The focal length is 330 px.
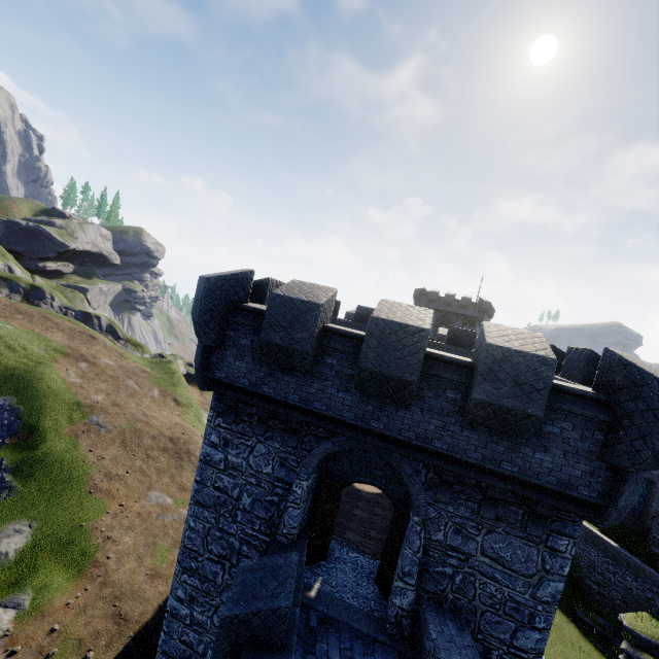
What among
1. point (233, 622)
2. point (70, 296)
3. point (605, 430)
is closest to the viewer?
point (233, 622)

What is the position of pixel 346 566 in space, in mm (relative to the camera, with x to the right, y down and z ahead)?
(512, 7158, 9938)

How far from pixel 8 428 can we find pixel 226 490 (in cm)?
2804

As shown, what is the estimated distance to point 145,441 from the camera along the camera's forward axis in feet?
97.3

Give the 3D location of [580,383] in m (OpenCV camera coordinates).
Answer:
(6.68, 1.44, 8.77)

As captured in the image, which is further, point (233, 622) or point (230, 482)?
point (230, 482)

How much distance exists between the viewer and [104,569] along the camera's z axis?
1842cm

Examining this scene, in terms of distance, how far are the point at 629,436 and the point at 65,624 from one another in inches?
933

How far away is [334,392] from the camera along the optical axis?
27.1 feet

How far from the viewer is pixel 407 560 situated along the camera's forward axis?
317 inches

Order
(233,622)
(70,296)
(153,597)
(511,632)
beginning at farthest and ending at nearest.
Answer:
1. (70,296)
2. (153,597)
3. (511,632)
4. (233,622)

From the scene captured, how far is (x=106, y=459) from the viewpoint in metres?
26.3

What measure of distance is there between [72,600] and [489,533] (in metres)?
20.9

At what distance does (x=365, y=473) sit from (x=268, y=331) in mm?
5149

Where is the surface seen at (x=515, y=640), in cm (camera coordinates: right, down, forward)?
(429, 719, 760)

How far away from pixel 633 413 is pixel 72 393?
39.1 metres

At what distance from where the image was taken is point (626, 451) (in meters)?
6.40

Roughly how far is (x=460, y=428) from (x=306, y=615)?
6.02m

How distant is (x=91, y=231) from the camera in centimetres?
7406

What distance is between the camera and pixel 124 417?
1232 inches

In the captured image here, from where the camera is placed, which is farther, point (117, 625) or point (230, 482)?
point (117, 625)

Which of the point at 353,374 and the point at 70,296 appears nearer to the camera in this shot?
the point at 353,374

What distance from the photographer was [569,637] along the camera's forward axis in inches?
832
